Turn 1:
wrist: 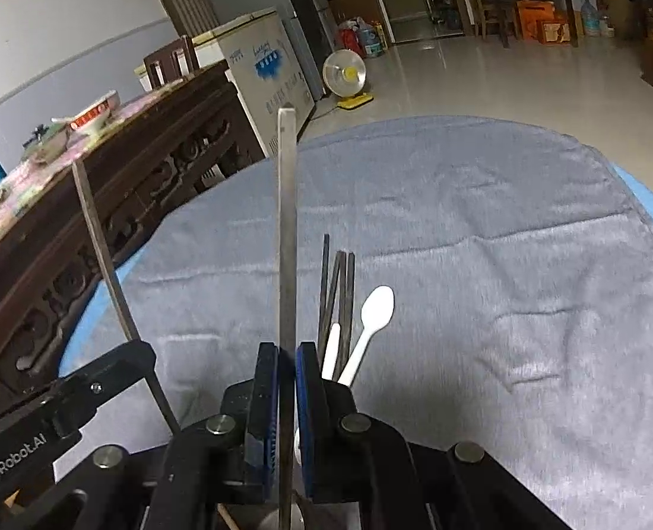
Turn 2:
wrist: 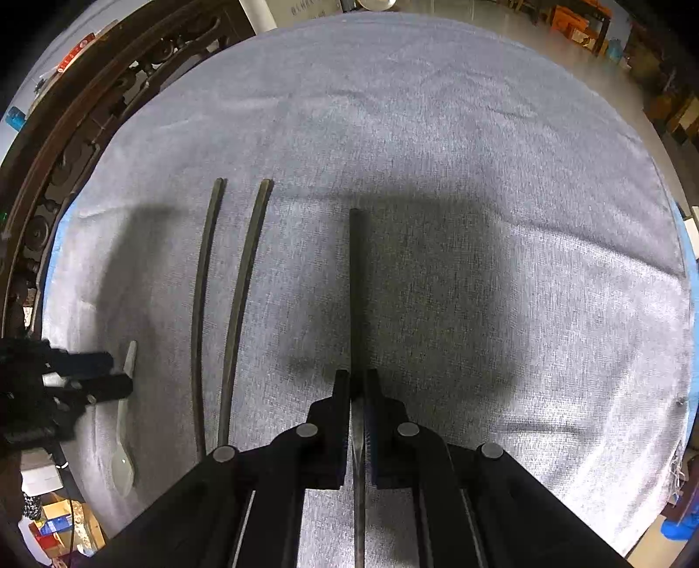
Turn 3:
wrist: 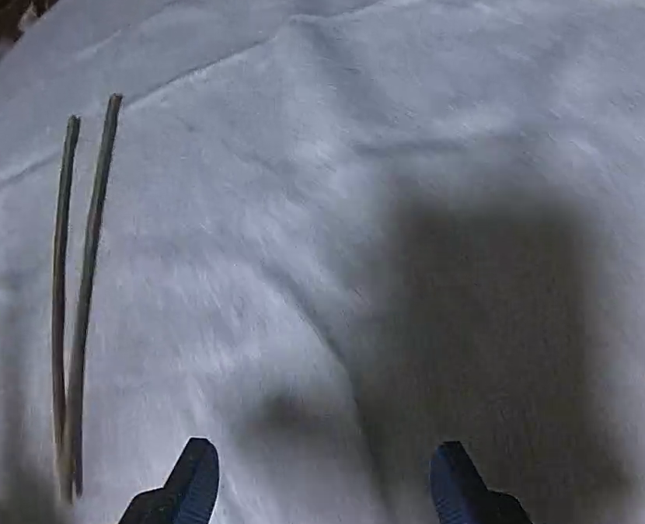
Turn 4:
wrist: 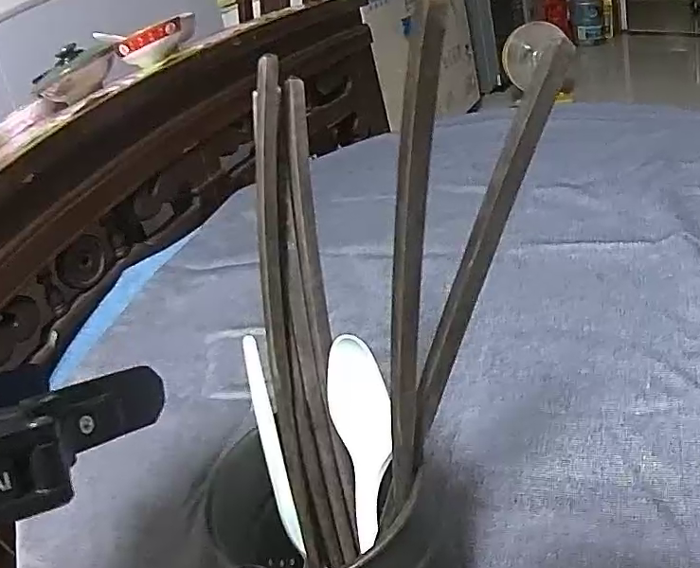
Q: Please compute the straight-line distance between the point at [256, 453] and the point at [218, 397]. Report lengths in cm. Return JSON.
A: {"answer_cm": 21.0}
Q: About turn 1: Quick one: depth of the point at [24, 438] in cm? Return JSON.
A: {"answer_cm": 7.3}
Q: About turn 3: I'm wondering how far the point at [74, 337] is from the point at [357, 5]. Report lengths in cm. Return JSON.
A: {"answer_cm": 22.8}
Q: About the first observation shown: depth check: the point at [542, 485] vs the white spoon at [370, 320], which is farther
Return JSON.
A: {"answer": "white spoon at [370, 320]"}
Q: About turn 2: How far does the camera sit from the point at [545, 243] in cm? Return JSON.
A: {"answer_cm": 12.3}
